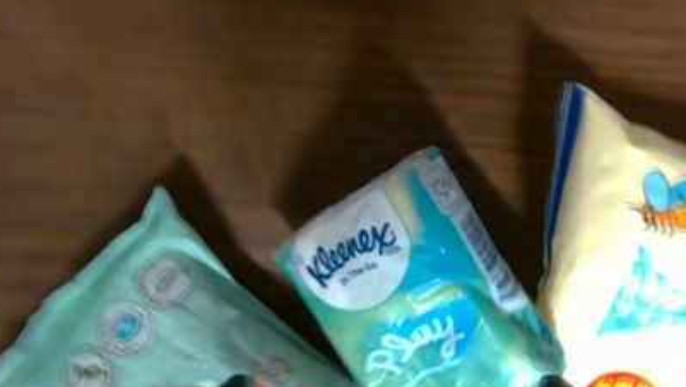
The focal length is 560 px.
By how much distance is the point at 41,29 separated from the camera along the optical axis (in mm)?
169

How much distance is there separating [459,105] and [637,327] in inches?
3.44

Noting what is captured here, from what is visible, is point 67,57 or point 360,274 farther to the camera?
point 67,57

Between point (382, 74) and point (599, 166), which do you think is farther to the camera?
point (382, 74)

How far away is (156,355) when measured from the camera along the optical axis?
14.8 cm

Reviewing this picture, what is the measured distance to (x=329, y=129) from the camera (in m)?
0.178

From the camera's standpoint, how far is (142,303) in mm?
149

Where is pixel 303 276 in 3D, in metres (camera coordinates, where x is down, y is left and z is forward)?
(0.022, 0.010, 0.147)

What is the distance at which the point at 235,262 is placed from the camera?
18.0 cm

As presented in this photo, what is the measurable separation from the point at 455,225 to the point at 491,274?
0.64 inches

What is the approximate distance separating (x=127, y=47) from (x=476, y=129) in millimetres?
110

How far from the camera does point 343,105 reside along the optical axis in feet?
0.581

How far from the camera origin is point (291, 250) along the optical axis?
5.82 inches

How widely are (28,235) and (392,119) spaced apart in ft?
0.382

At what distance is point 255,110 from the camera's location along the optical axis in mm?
175

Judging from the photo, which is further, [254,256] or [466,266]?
[254,256]

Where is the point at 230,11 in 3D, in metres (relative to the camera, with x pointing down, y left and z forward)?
(-0.055, 0.033, 0.172)

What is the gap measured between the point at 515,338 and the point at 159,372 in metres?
0.094

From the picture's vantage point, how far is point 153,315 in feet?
0.489

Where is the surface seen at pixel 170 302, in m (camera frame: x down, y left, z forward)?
(0.029, 0.045, 0.150)

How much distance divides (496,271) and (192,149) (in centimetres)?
9.8
